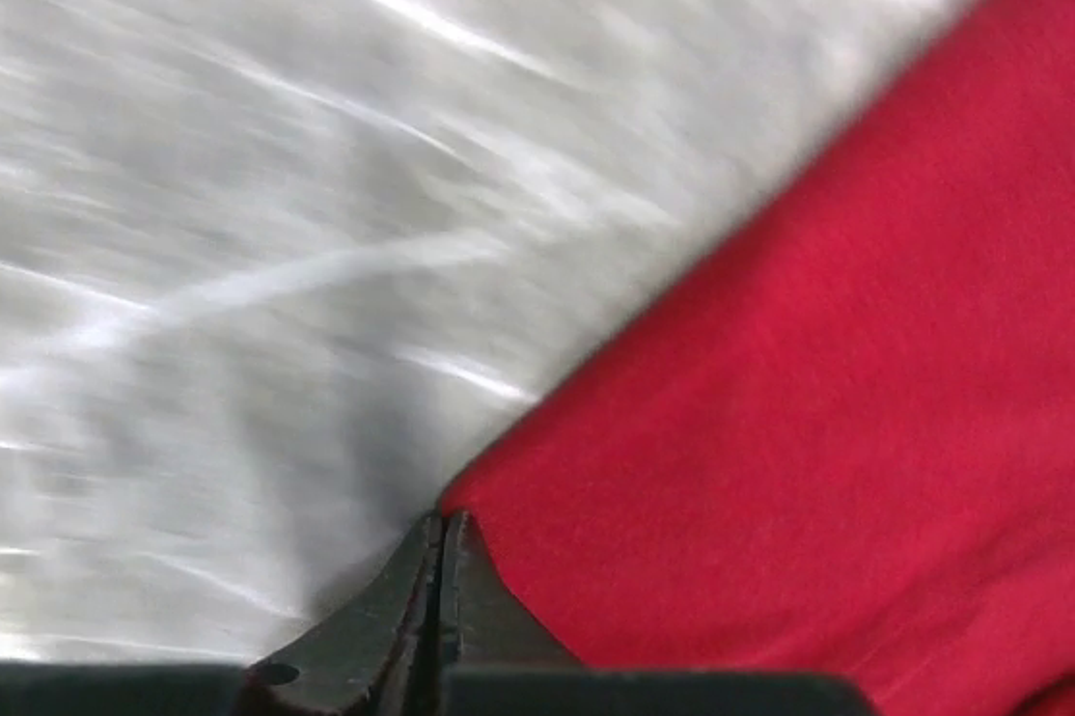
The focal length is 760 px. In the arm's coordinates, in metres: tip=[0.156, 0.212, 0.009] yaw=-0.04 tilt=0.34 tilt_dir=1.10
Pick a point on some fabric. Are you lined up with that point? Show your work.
Fabric: at (811, 469)
Spot straight below the gripper: (445, 529)
Gap right in the picture ≈ 0.075 m
Gap up in the picture ≈ 0.009 m
Picture right, in the arm's axes = (cos(yaw), sin(yaw)) = (cos(-0.04), sin(-0.04)) = (0.999, -0.040)
Picture up, in the arm's axes = (-sin(yaw), cos(yaw)) = (0.040, 0.999)
Move = gap right * picture right + gap up * picture up = 0.075 * (0.999, -0.040) + 0.009 * (0.040, 0.999) = (0.075, 0.006) m
Target = tip + move = (0.156, 0.212) + (0.075, 0.006) = (0.231, 0.218) m
Length of the move = sqrt(0.075^2 + 0.006^2) = 0.075 m
Lined up (within 0.02 m)? 0.075 >= 0.02, so no
